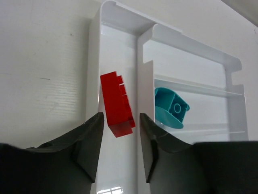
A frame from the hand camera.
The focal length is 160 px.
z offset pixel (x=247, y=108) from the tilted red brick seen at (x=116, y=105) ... 0.264m.
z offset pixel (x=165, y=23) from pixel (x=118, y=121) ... 0.077m.
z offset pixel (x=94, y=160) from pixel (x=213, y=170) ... 0.090m.
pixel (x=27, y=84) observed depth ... 0.166m.
